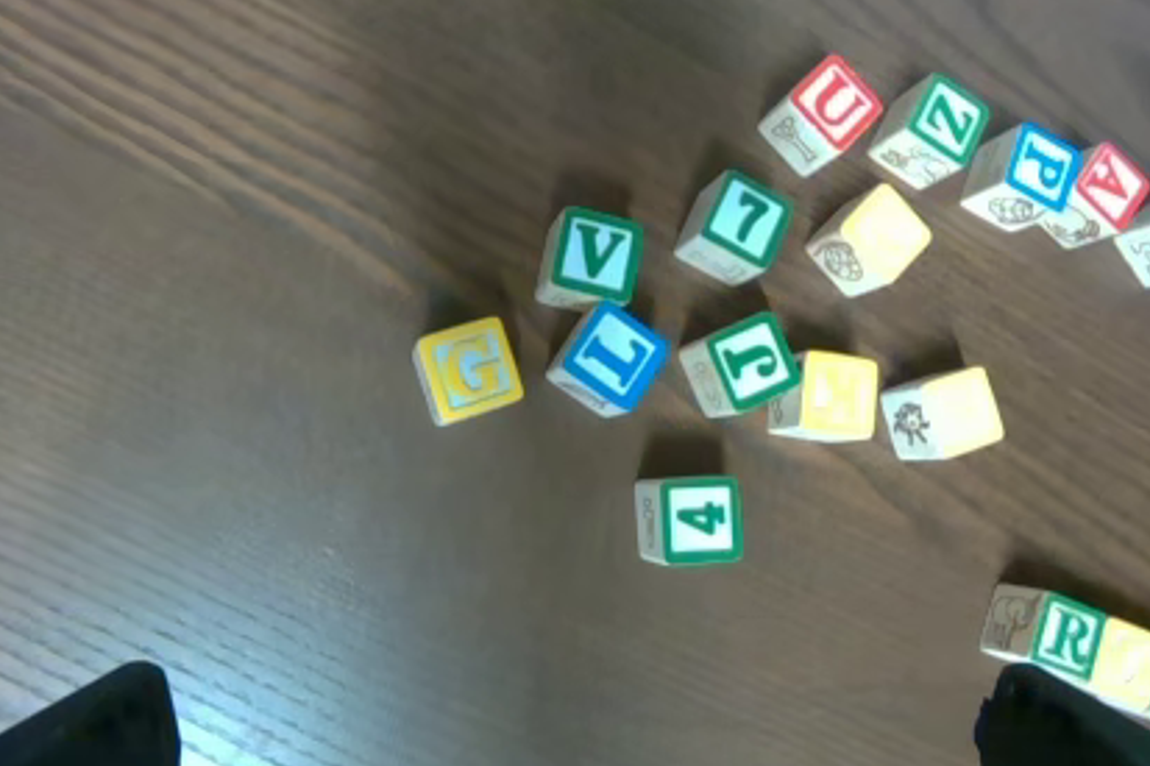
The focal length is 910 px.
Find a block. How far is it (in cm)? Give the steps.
Location: (872, 240)
Opposite edges: (831, 280), (906, 205)
Apparent size = √((906 − 831)² + (280 − 205)²) = 106 px
True size ≈ 4.0 cm
Depth = focal length × true size / apparent size = 910 × 4.0 / 106 = 34.3 cm
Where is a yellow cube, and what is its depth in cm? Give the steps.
Location: (822, 410)
Opposite edges: (818, 441), (828, 352)
Apparent size = √((828 − 818)² + (441 − 352)²) = 90 px
True size ≈ 3.4 cm
Depth = focal length × true size / apparent size = 910 × 3.4 / 90 = 34.4 cm
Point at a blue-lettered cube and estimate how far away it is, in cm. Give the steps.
Location: (611, 357)
Opposite edges: (581, 403), (637, 319)
Apparent size = √((637 − 581)² + (403 − 319)²) = 101 px
True size ≈ 3.6 cm
Depth = focal length × true size / apparent size = 910 × 3.6 / 101 = 32.4 cm
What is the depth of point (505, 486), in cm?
34.0
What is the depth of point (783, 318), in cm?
37.2
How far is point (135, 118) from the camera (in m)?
0.322
